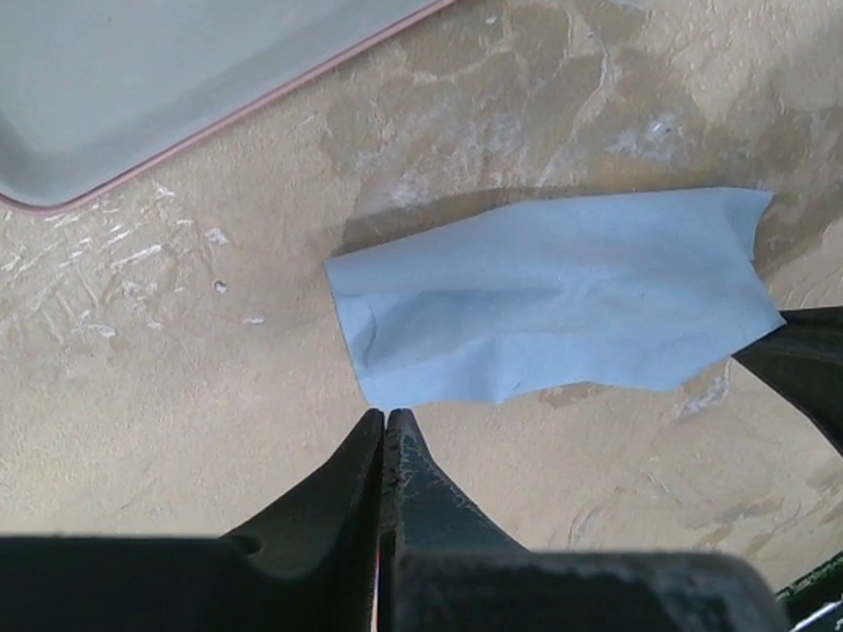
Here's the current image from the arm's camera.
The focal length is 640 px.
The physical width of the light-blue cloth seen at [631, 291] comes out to 6 cm.
